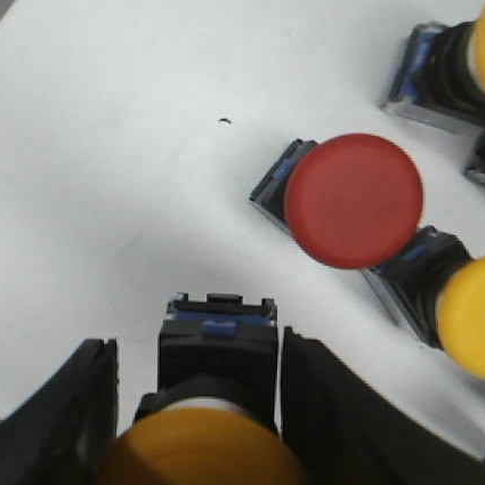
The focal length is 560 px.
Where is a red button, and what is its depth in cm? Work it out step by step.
Pixel: (353, 202)
Opposite edges: (284, 201), (422, 201)
Size in the image = 422 - 284 = 138 px
Actual size ~ 3.8 cm
Depth = focal length * actual size / size in the image = 560 * 3.8 / 138 = 15.4 cm
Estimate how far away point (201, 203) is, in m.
0.230
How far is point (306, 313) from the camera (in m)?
0.236
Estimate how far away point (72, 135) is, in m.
0.225
